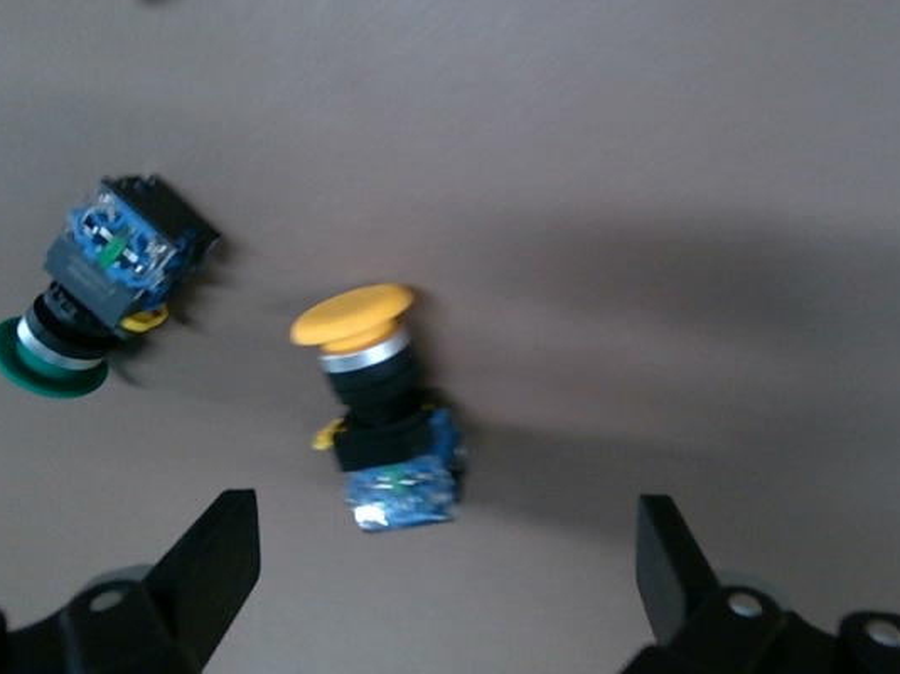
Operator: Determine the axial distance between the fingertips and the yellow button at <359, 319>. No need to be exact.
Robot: About 5 cm along the axis.
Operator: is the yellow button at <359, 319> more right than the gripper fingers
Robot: no
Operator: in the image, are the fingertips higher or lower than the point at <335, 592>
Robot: In the image, the fingertips appear higher than the point at <335, 592>.
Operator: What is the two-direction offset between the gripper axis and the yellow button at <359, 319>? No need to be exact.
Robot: Shift 3 cm left and 4 cm up.
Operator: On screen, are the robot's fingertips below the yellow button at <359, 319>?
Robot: Yes.
